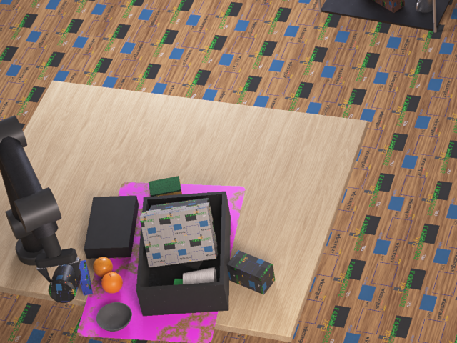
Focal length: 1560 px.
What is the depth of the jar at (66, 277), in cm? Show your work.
Physical size ≈ 11.2 cm
Edges: (58, 301), (71, 264)
Size in the image = √((71 - 58)² + (301 - 264)²) = 39 px
Distance = focal length · physical size / size in the image = 1560 · 11.2 / 39 = 448.0 cm
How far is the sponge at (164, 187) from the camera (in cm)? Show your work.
Physical size ≈ 10.1 cm
Edges: (149, 190), (180, 184)
Size in the image = √((180 - 149)² + (190 - 184)²) = 32 px
Distance = focal length · physical size / size in the image = 1560 · 10.1 / 32 = 492.4 cm
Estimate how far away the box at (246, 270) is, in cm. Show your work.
Physical size ≈ 14.6 cm
Edges: (228, 263), (273, 281)
Size in the image = √((273 - 228)² + (281 - 263)²) = 48 px
Distance = focal length · physical size / size in the image = 1560 · 14.6 / 48 = 474.5 cm
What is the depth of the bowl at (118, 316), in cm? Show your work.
Physical size ≈ 10.5 cm
Edges: (96, 316), (131, 316)
Size in the image = 131 - 96 = 35 px
Distance = focal length · physical size / size in the image = 1560 · 10.5 / 35 = 468.0 cm
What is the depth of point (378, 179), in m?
5.80
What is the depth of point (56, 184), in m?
5.11
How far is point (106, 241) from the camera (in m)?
4.84
